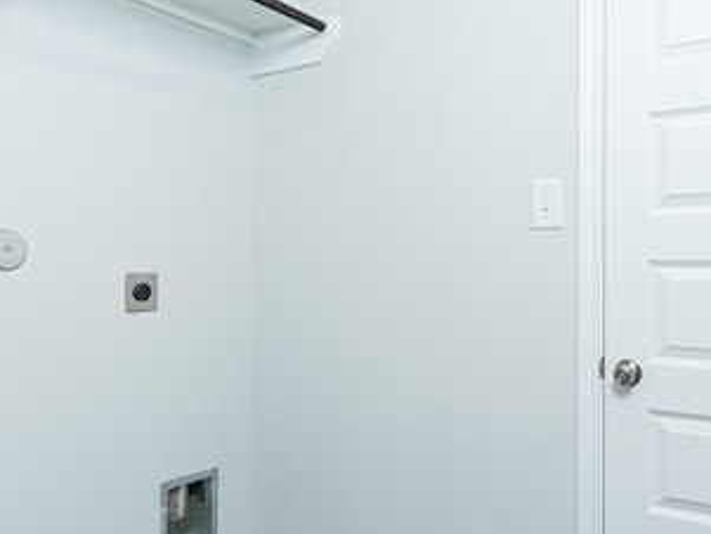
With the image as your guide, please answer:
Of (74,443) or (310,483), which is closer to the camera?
(74,443)

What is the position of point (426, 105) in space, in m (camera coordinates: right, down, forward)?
(0.20, -0.45, 2.02)

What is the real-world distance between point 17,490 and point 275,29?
1511mm

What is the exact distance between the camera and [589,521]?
1.75 metres

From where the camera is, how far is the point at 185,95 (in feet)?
7.09

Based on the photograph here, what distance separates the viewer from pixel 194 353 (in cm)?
220

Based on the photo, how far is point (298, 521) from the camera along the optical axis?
2.29 metres

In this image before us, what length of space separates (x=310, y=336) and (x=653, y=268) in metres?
1.05

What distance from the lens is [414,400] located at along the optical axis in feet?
6.73

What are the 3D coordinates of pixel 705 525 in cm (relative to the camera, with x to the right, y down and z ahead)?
(80, 59, 161)

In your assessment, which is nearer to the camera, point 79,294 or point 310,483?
point 79,294

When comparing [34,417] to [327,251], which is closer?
[34,417]

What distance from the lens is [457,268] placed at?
1.97m

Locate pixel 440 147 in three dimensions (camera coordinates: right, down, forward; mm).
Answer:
(239, -330, 1999)

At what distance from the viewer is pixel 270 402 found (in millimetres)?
2372

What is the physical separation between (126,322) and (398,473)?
880 mm

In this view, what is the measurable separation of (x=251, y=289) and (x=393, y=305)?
549mm

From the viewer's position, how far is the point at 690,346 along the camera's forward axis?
163 cm

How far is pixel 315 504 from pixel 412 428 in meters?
0.45

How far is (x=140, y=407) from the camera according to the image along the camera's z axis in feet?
6.70

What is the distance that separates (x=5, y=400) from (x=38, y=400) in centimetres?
8
